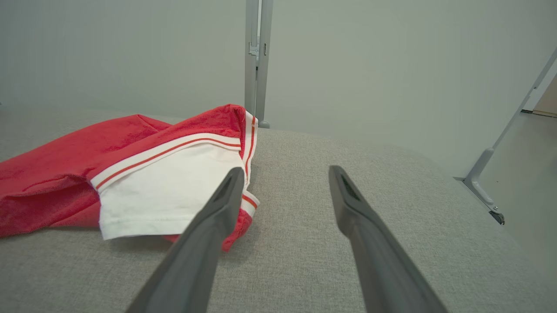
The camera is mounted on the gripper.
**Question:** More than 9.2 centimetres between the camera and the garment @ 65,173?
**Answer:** Yes

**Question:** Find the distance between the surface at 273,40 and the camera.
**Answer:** Approx. 61.6 centimetres

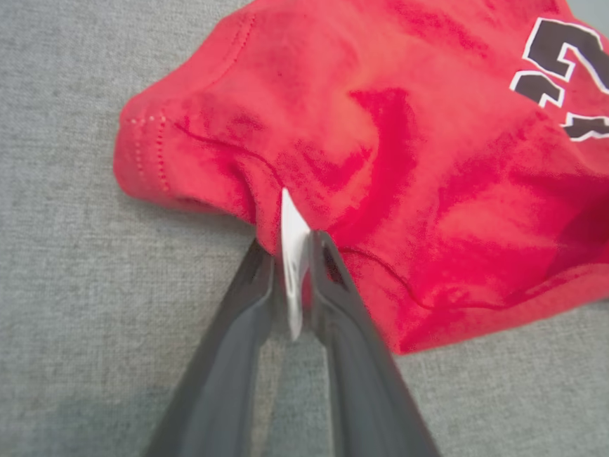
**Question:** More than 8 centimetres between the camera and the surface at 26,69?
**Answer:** Yes

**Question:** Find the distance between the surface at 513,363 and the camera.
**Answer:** Approx. 11.8 centimetres

